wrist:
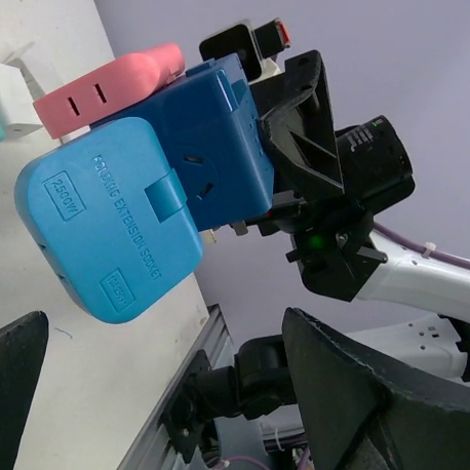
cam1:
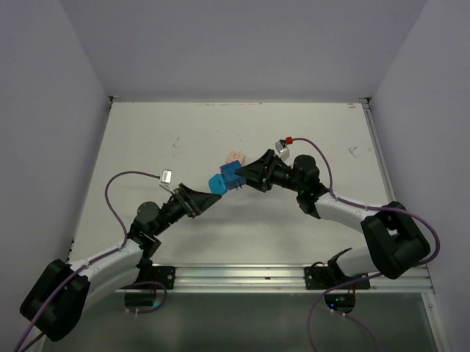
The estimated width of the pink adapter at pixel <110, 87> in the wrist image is 0.016m.
